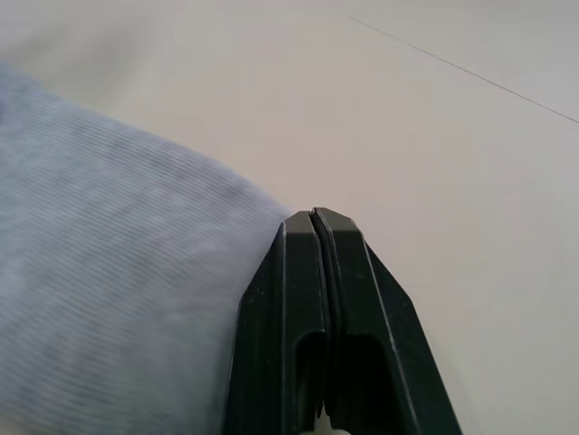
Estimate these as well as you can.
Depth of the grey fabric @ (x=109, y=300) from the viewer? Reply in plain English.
The grey fabric @ (x=109, y=300) appears at a camera distance of 3 in.
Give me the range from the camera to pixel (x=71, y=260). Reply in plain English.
The camera's distance to pixel (x=71, y=260) comes out to 3 in.
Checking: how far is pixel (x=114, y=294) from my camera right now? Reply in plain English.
The distance from the camera to pixel (x=114, y=294) is 3 in.
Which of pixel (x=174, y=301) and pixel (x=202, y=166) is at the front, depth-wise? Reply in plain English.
Depth-wise, of pixel (x=174, y=301) and pixel (x=202, y=166), the nearer is pixel (x=174, y=301).
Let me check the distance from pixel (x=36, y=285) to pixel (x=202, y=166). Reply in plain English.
The segment joining pixel (x=36, y=285) and pixel (x=202, y=166) has a length of 2 in.
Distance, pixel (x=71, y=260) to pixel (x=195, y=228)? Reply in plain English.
The direct distance between pixel (x=71, y=260) and pixel (x=195, y=228) works out to 1 in.
